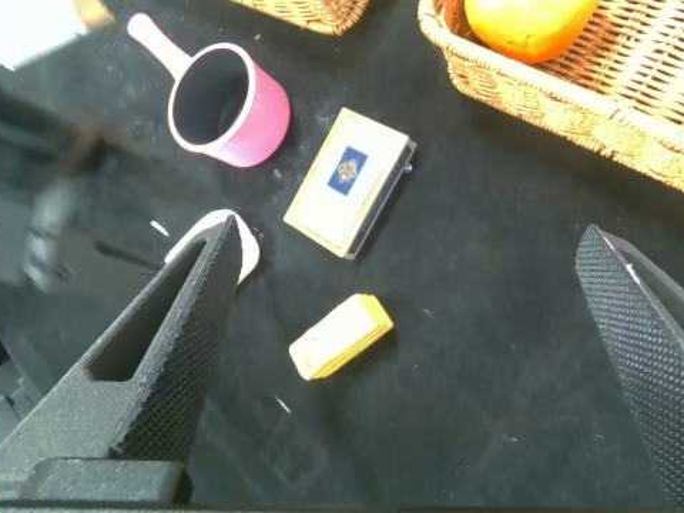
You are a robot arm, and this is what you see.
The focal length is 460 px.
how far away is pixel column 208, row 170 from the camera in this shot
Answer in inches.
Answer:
17.0 inches
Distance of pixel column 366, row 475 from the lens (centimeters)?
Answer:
31.6 centimeters
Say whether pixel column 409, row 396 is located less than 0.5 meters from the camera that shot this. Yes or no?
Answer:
yes
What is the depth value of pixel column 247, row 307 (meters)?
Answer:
0.389 meters
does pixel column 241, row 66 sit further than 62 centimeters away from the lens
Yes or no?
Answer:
no
